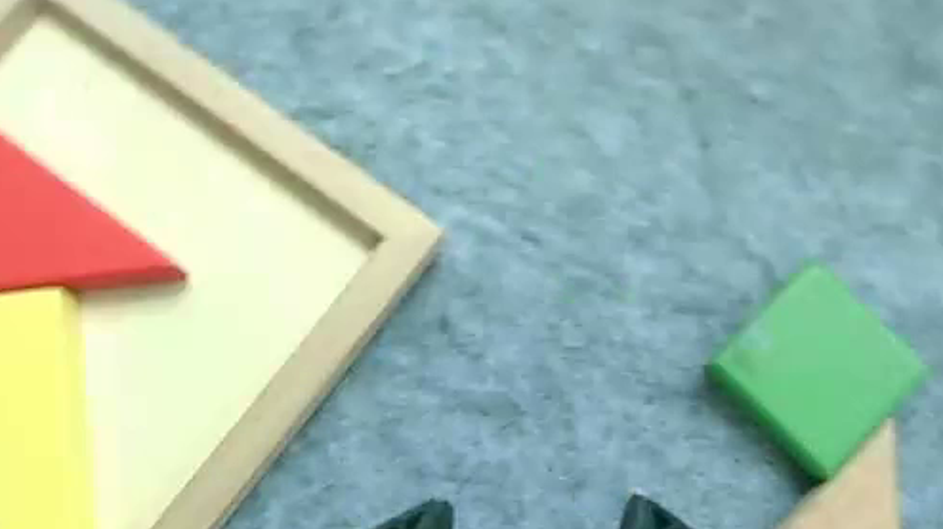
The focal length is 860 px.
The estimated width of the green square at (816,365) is 3 centimetres.
